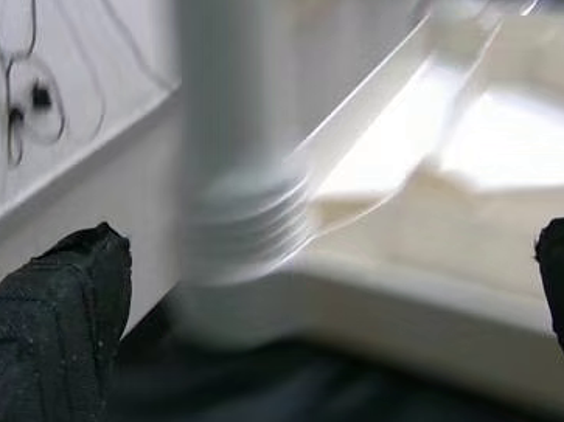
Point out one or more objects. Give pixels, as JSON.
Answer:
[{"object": "leg", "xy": [227, 96]}]

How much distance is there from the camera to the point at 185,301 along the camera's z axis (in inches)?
9.07

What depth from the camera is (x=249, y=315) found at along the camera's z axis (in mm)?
222

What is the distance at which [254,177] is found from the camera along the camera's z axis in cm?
20.8

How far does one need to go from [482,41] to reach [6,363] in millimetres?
367

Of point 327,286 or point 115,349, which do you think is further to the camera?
point 327,286

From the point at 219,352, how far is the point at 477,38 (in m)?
0.267

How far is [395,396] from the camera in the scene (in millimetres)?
200

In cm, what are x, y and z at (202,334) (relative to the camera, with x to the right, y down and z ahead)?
(-2.8, 4.3, 22.0)

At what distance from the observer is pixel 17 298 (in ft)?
0.254

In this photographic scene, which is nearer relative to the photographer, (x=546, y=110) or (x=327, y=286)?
(x=327, y=286)

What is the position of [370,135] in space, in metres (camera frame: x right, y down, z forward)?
(0.046, -0.039, 0.323)

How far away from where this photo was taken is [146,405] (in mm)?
201

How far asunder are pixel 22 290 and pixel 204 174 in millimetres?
130

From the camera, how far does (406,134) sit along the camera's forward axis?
0.322 m

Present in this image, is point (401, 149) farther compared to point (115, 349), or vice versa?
point (401, 149)

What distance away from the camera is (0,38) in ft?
4.209

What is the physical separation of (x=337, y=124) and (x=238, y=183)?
116 mm
